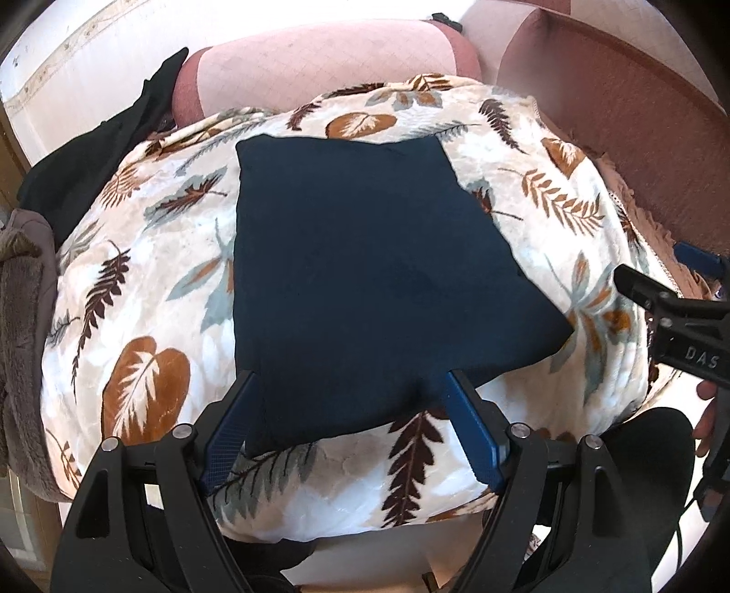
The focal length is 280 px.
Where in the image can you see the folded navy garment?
(360, 256)

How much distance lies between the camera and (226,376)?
0.199 m

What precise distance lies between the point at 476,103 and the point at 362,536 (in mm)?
729

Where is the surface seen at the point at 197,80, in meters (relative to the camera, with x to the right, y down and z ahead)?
(-0.352, -0.496, 0.418)

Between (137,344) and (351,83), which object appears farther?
(351,83)

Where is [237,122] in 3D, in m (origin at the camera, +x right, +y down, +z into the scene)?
(-0.244, -0.375, 0.475)

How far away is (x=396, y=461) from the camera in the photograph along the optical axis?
0.167 m

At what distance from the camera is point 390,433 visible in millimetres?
176

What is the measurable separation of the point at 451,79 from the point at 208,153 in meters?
0.547

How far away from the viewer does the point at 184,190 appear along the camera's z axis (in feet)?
1.149

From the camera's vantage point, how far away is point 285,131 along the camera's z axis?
427 millimetres

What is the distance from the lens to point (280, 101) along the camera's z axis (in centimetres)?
48.8

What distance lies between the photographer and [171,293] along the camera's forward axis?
0.245 m

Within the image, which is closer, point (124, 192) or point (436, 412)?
point (436, 412)

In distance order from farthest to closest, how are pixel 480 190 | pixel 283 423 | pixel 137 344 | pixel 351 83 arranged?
pixel 351 83 → pixel 480 190 → pixel 137 344 → pixel 283 423

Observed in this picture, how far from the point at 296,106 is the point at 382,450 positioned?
2.089 feet

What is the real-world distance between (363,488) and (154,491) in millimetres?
170

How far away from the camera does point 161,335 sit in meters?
0.219
